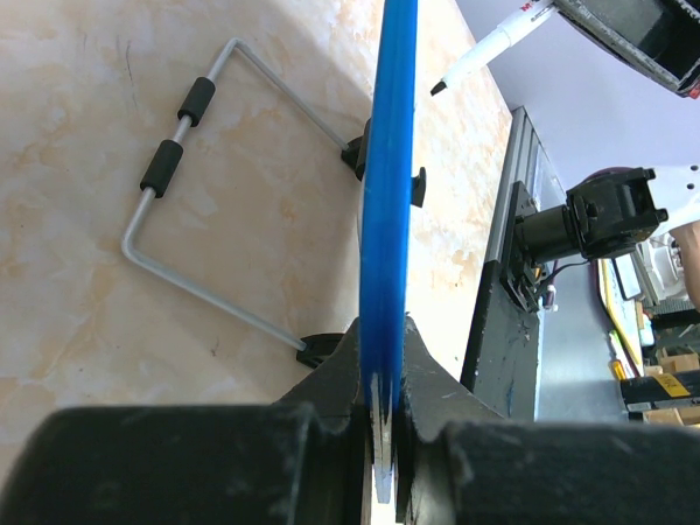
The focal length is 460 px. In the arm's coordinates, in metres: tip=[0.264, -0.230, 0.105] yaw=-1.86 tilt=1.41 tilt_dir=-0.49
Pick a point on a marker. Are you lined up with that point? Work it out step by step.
Marker: at (538, 11)
Where the gripper would land if lowered straight down: (221, 369)
Offset right in the image ≈ 0.017 m
Offset up in the image ≈ 0.116 m
Image right, in the arm's axes = (cos(yaw), sin(yaw)) = (cos(-1.86), sin(-1.86)) = (-0.285, -0.958)
Image up, in the arm's axes = (-sin(yaw), cos(yaw)) = (0.958, -0.285)
Move = offset right × image right + offset up × image up = 0.017 × (-0.285, -0.958) + 0.116 × (0.958, -0.285) = (0.106, -0.049) m
New position = tip + move = (0.264, -0.230) + (0.106, -0.049) = (0.370, -0.279) m
Length of the move = √(0.106² + (-0.049)²) = 0.117 m
Lined up (within 0.02 m)? 0.117 ≥ 0.02, so no
